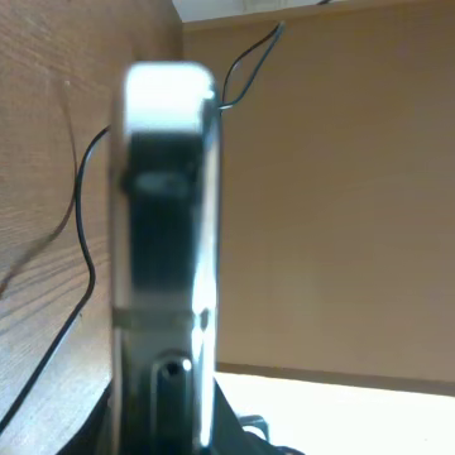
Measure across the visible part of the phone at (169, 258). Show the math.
Physical span ≈ 1.5 cm
Opposite edges: (111, 258), (216, 258)
Apparent span = 216 − 111 = 105 px
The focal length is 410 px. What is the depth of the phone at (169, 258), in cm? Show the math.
Depth = focal length × physical span ÷ apparent span = 410 × 1.5 ÷ 105 = 5.9 cm
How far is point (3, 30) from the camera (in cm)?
25.6
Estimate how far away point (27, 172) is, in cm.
28.0
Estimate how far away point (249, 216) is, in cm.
95.0
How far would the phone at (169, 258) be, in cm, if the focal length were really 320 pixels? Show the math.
Depth = focal length × physical span ÷ apparent span = 320 × 1.5 ÷ 105 = 4.6 cm
